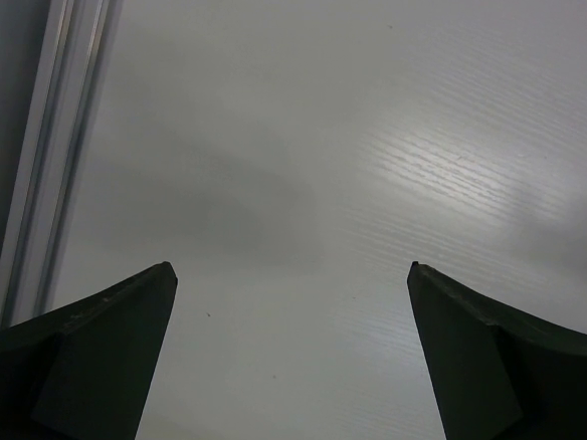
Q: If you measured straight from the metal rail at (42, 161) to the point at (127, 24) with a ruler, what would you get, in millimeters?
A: 110 mm.
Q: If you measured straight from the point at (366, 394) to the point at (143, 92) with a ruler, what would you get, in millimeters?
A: 267 mm.
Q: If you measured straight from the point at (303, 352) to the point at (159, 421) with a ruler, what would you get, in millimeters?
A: 128 mm.
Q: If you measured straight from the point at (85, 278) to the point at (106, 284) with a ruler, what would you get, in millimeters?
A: 15 mm.
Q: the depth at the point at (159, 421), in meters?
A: 0.308 m.
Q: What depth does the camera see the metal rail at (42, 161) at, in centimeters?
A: 27.4 cm.
